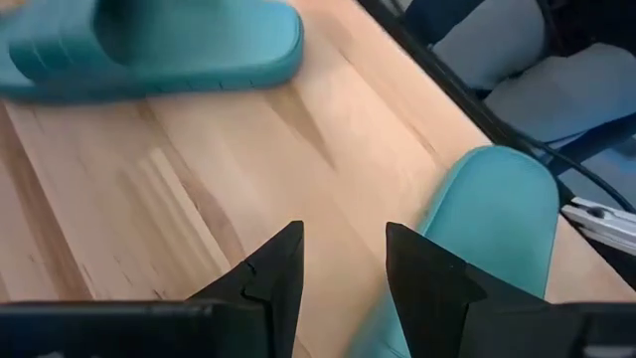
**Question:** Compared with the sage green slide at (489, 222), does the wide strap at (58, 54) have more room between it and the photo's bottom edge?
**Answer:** yes

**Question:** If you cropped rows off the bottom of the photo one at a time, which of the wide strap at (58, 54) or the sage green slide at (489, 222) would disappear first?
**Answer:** the sage green slide

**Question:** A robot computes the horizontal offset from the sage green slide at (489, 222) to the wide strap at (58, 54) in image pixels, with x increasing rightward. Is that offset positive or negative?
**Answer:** negative

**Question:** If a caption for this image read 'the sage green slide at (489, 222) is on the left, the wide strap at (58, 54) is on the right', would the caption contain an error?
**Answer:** yes

